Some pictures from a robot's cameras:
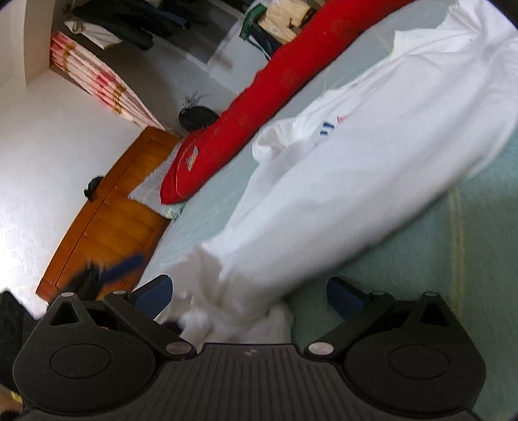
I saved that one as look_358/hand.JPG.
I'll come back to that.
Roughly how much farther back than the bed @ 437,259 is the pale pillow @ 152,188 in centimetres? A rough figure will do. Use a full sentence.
The depth offset of the pale pillow @ 152,188 relative to the bed @ 437,259 is 128 cm.
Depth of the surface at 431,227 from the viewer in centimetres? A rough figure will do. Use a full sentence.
The camera depth at the surface at 431,227 is 10 cm.
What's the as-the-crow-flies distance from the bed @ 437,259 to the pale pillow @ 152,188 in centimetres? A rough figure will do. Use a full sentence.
The vector from the bed @ 437,259 to the pale pillow @ 152,188 has a length of 148 cm.
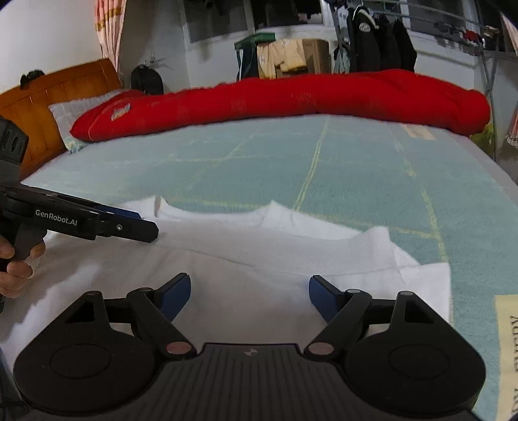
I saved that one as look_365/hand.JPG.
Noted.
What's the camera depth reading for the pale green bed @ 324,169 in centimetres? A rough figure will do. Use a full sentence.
The distance from the camera to the pale green bed @ 324,169 is 32 cm.
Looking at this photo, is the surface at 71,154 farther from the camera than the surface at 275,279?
yes
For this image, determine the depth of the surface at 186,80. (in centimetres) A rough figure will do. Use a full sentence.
The surface at 186,80 appears at a camera distance of 223 cm.
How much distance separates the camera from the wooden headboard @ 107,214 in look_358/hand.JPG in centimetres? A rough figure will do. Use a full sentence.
The z-distance from the camera to the wooden headboard @ 107,214 in look_358/hand.JPG is 130 cm.
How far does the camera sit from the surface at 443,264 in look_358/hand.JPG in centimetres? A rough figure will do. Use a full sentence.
The estimated depth of the surface at 443,264 in look_358/hand.JPG from the camera is 9 cm.
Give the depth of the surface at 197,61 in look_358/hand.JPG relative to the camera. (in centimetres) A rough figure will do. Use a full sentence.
The camera depth at the surface at 197,61 in look_358/hand.JPG is 222 cm.
